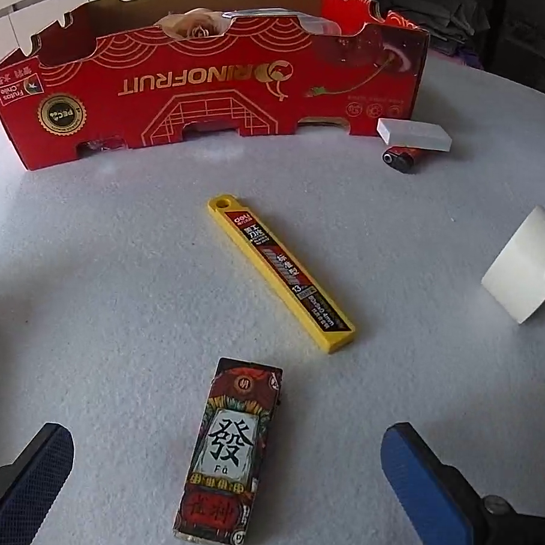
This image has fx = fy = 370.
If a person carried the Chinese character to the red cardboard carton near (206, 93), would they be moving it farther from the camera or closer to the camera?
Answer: farther
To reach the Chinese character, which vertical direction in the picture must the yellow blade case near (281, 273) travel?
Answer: down
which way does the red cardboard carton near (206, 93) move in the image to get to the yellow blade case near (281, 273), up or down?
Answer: down
